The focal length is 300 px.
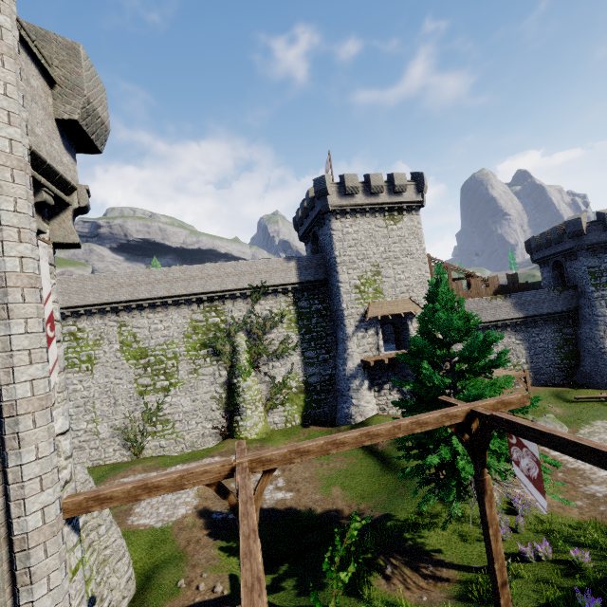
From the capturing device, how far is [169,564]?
13.4m

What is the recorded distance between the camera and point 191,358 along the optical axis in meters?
27.5

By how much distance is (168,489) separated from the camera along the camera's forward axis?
6.33 m

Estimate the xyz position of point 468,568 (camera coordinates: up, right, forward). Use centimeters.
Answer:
(-989, 614, 1133)

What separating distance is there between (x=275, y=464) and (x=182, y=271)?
78.8 ft

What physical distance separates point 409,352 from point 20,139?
43.3ft

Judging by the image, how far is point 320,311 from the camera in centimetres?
3058

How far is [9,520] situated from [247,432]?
23730 mm

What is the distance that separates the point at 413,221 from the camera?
3039 cm

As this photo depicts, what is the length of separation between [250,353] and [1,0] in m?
25.3

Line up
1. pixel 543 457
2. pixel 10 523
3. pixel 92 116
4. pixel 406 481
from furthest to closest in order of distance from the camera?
pixel 406 481 > pixel 543 457 > pixel 92 116 > pixel 10 523

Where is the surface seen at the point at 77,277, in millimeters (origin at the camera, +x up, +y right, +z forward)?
(2199, -19075, 25594)

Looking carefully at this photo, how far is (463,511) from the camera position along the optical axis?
554 inches

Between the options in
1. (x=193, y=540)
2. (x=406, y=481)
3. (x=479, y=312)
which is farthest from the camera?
(x=479, y=312)

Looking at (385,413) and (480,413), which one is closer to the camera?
(480,413)

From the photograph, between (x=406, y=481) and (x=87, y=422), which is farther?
(x=87, y=422)

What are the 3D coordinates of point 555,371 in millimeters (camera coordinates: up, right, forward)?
(-7185, 26680, 32156)

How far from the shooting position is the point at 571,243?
3108 cm

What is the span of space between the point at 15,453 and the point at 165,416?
24.7 metres

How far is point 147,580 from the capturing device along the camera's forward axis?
1288 cm

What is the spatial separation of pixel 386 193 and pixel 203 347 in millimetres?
22661

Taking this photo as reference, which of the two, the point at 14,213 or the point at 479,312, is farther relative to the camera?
the point at 479,312

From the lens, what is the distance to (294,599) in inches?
432
